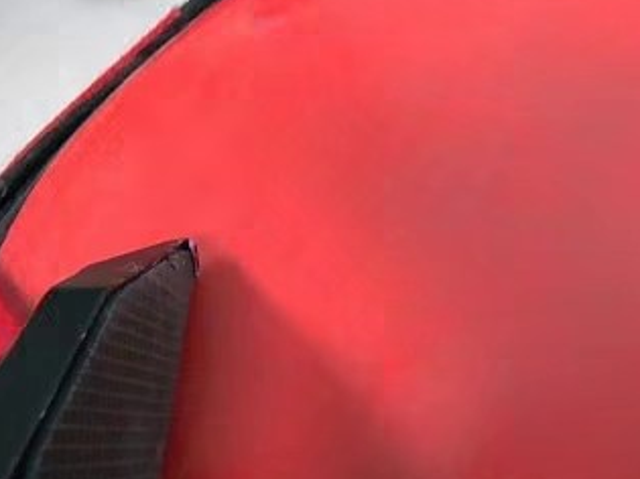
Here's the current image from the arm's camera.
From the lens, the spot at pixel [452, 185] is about 10.5 centimeters away.
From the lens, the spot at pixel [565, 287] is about 9.8 centimeters away.
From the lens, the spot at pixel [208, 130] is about 11.1 centimeters away.
